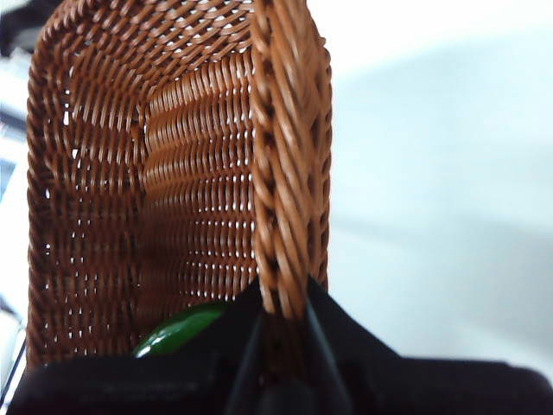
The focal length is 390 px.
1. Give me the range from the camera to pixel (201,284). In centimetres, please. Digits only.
21.5
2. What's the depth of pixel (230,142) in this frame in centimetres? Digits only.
21.1
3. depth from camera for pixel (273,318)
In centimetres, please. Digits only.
10.5
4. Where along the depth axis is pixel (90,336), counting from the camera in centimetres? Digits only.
22.8
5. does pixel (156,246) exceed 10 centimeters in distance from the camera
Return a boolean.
True
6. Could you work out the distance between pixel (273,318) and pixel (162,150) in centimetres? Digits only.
17.5
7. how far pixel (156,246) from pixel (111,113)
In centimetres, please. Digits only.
9.0
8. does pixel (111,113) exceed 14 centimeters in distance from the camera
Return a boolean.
True
